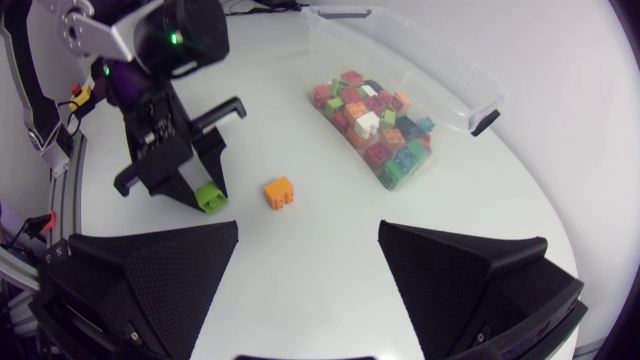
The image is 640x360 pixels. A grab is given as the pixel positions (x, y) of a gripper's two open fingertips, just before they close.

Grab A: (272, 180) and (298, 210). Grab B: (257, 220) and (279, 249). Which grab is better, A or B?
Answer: A

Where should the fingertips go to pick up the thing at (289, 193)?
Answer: [[265, 178], [301, 215]]

